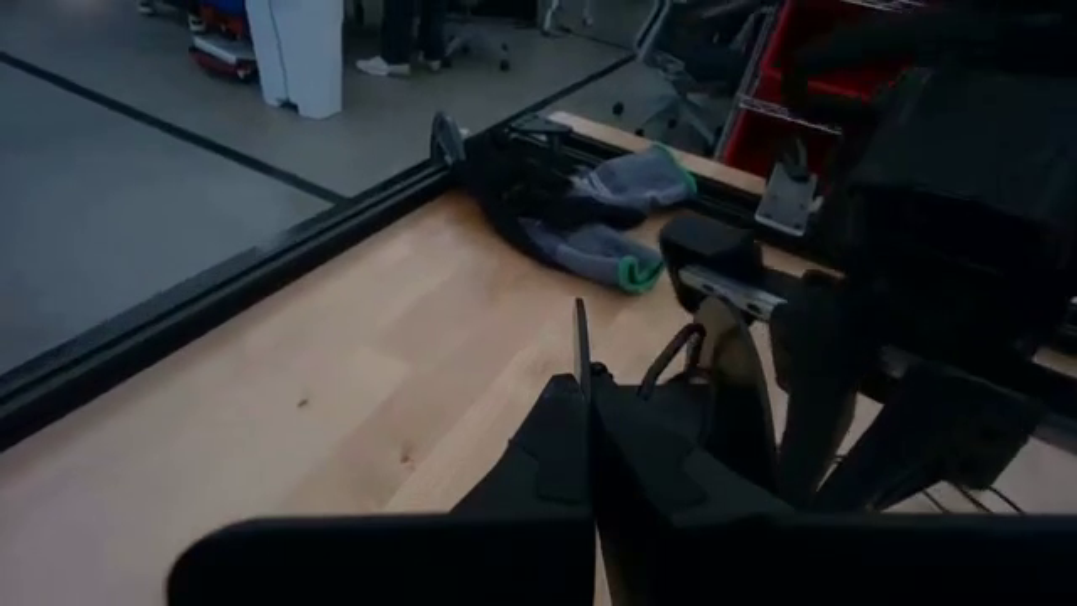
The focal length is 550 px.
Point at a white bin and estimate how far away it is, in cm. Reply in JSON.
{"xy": [308, 61], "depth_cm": 229.3}
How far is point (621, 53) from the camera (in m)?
4.032
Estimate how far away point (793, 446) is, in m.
0.170
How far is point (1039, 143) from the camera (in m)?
0.127
